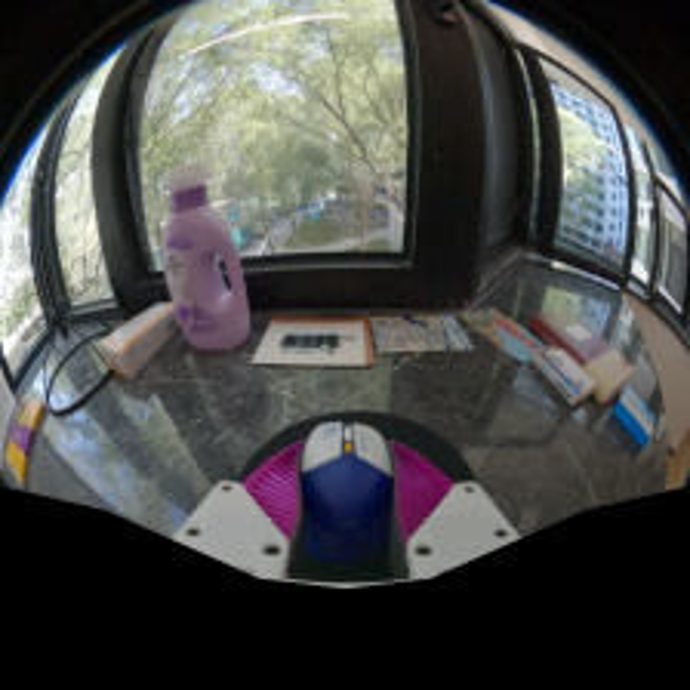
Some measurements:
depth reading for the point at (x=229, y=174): 37 cm
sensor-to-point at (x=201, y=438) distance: 25 cm
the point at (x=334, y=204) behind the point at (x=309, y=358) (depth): 6 cm
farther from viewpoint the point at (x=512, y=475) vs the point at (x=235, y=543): The point at (x=512, y=475)
